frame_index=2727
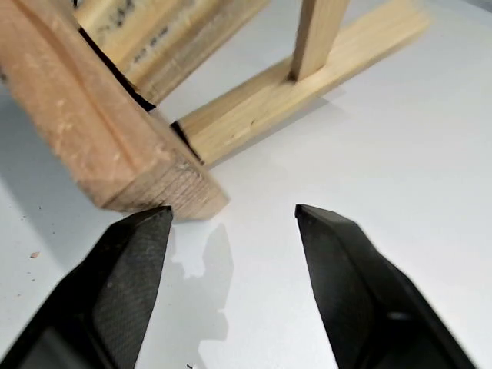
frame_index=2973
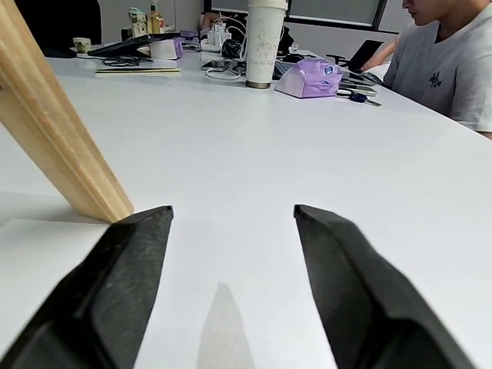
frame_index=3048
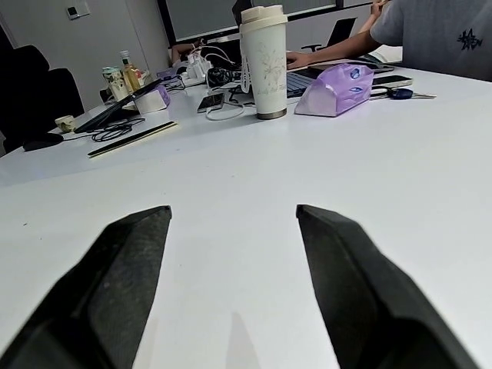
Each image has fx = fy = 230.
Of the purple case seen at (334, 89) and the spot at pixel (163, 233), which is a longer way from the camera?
the purple case seen at (334, 89)
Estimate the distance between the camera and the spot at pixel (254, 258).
7.5 inches
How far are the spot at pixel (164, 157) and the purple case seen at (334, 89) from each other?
12.5 inches
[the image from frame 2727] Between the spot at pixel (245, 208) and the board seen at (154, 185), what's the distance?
3.8 inches
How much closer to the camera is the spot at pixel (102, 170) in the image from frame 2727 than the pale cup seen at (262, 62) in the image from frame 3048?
13.0 inches
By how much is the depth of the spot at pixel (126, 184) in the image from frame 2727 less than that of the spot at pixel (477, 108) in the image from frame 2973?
19.6 inches
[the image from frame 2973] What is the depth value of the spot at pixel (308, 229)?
3.6 inches
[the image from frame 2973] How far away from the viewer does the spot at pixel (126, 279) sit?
2.5 inches
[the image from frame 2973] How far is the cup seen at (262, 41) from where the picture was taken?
19.7 inches
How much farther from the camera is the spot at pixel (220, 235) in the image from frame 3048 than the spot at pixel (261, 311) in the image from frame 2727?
2.9 inches
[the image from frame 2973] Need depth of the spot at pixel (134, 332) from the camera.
2.7 inches
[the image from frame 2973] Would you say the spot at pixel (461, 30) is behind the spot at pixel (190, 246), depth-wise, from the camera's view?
yes
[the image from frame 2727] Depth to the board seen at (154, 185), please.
3.6 inches
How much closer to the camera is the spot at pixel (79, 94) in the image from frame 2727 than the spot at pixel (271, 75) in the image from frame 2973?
18.6 inches
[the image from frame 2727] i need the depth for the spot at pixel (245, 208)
7.1 inches
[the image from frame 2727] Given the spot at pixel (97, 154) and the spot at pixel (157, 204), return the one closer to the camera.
the spot at pixel (97, 154)
